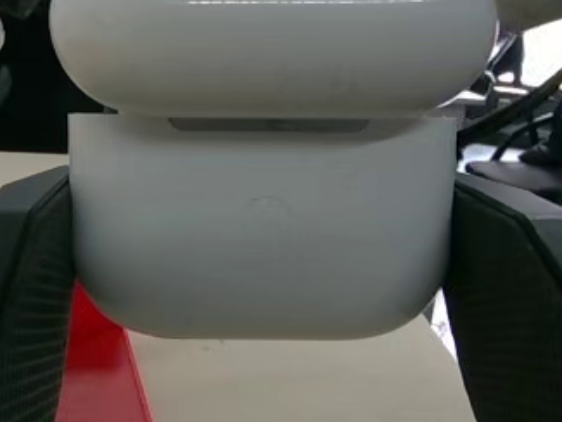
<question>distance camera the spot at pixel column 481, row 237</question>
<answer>8.7 centimeters</answer>
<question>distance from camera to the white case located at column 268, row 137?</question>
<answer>8.4 centimeters</answer>
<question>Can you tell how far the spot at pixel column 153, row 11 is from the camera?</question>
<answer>7.3 centimeters</answer>
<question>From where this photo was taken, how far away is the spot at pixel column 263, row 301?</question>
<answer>8.8 centimeters</answer>
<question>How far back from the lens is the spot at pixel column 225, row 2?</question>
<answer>7.3 centimeters</answer>
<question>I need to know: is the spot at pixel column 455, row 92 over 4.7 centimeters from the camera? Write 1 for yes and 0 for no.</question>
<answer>1</answer>
